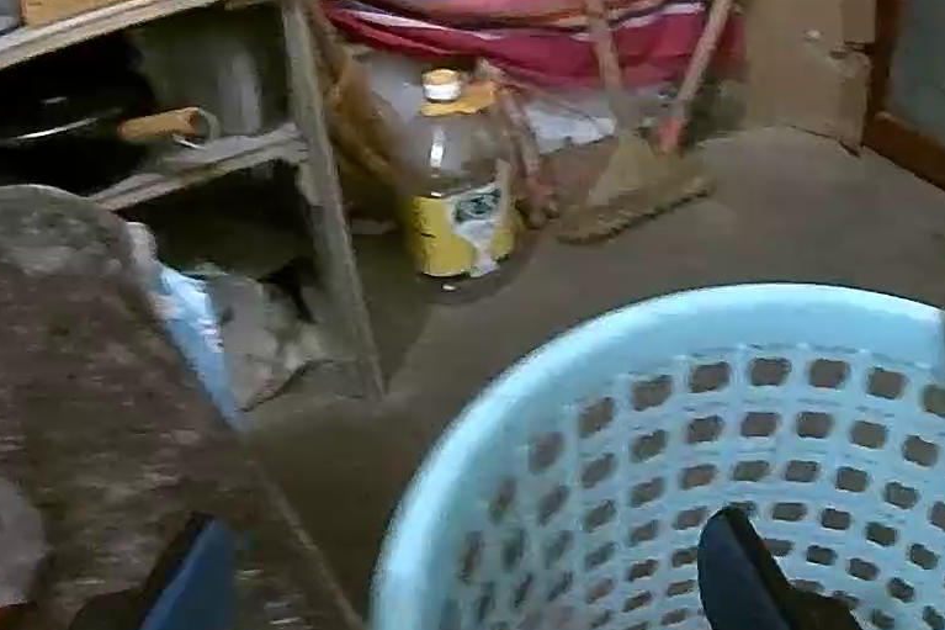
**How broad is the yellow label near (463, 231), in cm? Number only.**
16.0

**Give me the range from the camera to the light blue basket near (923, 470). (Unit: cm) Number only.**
25.5

